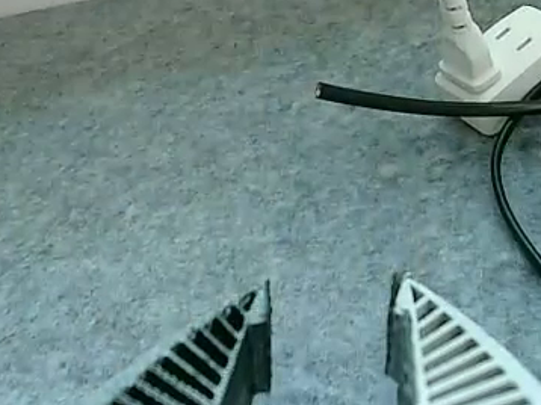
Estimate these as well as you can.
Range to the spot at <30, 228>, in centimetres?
31.6 centimetres.
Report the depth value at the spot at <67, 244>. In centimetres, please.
29.9 centimetres.
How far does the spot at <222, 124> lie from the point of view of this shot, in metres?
0.323 metres.
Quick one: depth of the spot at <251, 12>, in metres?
0.395 metres.
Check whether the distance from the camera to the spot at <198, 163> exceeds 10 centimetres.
Yes.
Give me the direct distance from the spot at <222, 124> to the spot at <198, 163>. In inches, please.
1.1 inches.
